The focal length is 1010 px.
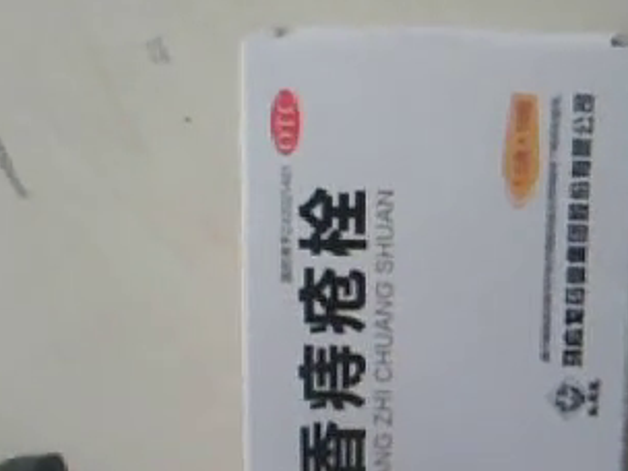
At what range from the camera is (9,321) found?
18.2cm

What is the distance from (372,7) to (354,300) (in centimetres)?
5.4

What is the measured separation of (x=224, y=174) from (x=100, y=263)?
0.03 m

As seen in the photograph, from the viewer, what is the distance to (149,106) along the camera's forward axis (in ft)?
0.58

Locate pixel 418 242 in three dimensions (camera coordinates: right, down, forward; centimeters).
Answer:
(1.5, 0.1, 14.6)

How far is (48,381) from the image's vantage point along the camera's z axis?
183mm

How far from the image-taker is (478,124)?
0.471 ft

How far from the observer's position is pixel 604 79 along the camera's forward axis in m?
0.14

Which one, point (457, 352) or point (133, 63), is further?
point (133, 63)

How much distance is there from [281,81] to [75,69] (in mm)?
47

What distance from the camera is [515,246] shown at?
0.477 feet

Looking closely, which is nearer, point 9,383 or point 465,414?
point 465,414

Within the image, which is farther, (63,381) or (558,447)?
(63,381)

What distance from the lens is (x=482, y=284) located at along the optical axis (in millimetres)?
146

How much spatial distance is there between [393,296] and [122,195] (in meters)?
0.06

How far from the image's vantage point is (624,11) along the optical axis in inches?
6.72

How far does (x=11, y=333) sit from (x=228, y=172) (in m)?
0.05

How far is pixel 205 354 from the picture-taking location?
182mm

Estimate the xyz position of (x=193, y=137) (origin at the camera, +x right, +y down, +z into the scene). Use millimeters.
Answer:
(-20, -17, 176)

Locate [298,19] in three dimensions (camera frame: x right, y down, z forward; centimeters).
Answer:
(-0.2, -3.6, 17.3)

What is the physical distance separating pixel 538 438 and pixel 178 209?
0.238 feet
